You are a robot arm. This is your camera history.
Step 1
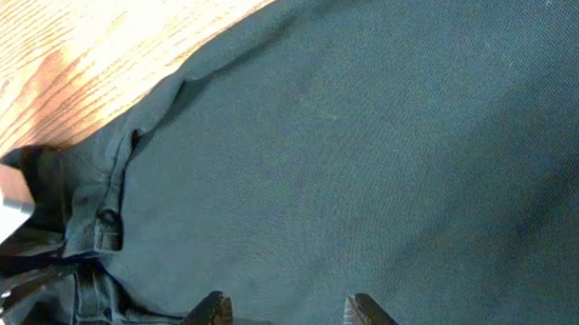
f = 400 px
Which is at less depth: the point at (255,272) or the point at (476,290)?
The point at (476,290)
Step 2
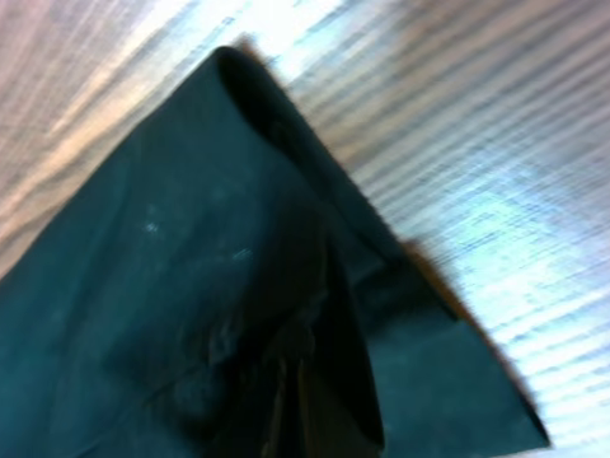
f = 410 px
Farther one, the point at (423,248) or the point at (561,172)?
The point at (423,248)
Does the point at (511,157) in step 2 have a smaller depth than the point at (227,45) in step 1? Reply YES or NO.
YES
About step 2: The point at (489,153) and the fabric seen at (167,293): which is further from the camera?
The fabric seen at (167,293)
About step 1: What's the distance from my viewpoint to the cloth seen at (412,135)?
Approximately 18.9 cm
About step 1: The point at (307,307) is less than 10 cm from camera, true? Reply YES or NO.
NO
